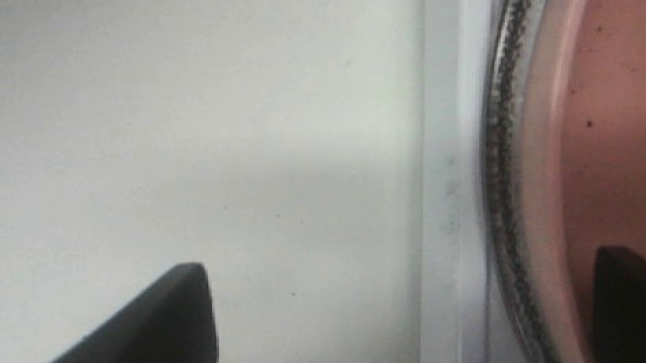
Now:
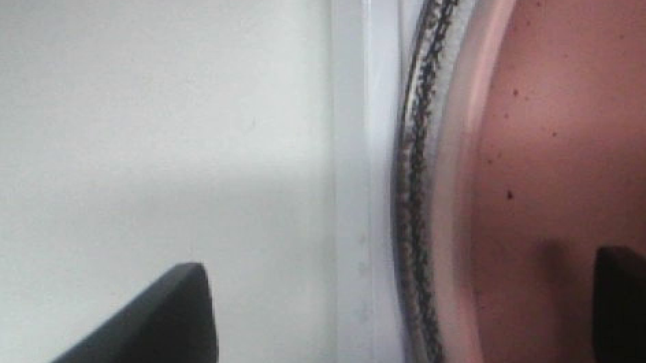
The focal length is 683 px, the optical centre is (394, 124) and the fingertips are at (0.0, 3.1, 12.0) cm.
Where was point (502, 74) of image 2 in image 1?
[591, 16]
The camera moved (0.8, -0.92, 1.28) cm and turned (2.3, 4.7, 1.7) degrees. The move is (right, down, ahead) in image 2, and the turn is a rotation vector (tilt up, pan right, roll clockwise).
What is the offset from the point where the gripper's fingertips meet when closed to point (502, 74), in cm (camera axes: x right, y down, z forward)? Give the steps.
Match in image 1: (591, 16)
Lens distortion: small
With the camera's turn undone = (591, 16) rotated by (-2.3, -4.7, -1.7) degrees = (528, 41)
Parallax in y = 41 - 74 = -33 px
Pixels from centre = 41 - 124 = -83 px
Depth = (focal length * move down - pixels from centre * move ahead) / parallax = (683 * (-0.92) - (-83) * 1.28) / (-33) = (-628.36 - (-106.24)) / (-33) = -522.12 / (-33) = 15.8 cm
Right of the camera = (x - centre x) * depth / focal length = (502 - 394) * 15.8 / 683 = 2.5 cm
Down from the camera = (y - centre y) * depth / focal length = (74 - 124) * 15.8 / 683 = -1.2 cm
From the fingertips = (right, down, depth) - fingertips = (2.5, -1.2, 15.8) - (0.0, 3.1, 12.0) = (2.5, -4.3, 3.8) cm
Between the fingers? no
